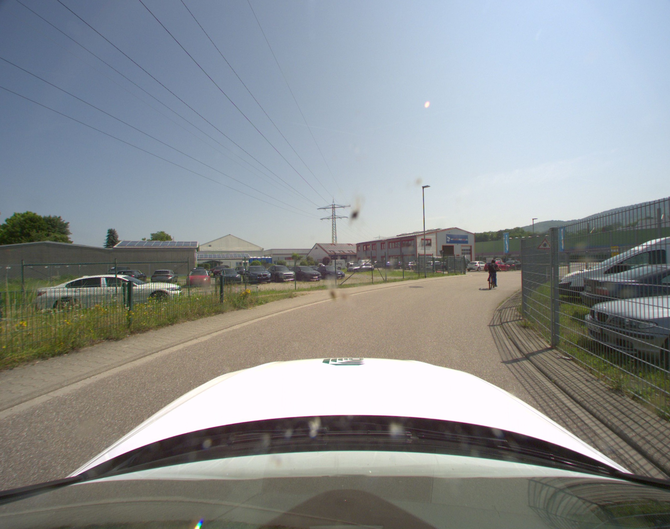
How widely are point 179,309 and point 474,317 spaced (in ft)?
25.7

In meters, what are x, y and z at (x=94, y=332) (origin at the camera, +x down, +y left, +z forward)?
(1.27, 4.57, 4.68)

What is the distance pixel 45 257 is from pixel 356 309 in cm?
4532

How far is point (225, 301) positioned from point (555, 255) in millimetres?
8314

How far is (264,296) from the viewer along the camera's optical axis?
10.8 meters

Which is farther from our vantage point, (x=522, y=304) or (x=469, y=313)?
(x=469, y=313)

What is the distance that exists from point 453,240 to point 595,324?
57916mm

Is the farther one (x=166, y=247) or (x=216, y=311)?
(x=166, y=247)

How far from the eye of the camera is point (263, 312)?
7.47m

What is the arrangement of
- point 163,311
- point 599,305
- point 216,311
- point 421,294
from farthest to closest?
point 421,294 → point 216,311 → point 163,311 → point 599,305

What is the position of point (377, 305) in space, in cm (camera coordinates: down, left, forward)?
(148, -135, 886)

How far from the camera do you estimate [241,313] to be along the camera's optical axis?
24.0ft

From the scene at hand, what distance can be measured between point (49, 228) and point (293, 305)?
285 feet

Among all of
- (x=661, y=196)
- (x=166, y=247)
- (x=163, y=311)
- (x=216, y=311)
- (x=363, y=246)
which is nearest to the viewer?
(x=661, y=196)

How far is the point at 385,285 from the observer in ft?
50.6

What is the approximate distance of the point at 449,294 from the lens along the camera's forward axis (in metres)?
11.6

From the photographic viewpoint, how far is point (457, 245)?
58079mm

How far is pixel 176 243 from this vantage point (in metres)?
40.7

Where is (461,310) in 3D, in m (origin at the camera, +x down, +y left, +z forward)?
(1.48, -3.88, 7.99)

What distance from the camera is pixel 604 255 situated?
3129 mm

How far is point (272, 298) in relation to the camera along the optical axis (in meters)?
10.3

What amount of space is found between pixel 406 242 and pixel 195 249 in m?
40.5

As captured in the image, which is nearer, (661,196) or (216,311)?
(661,196)
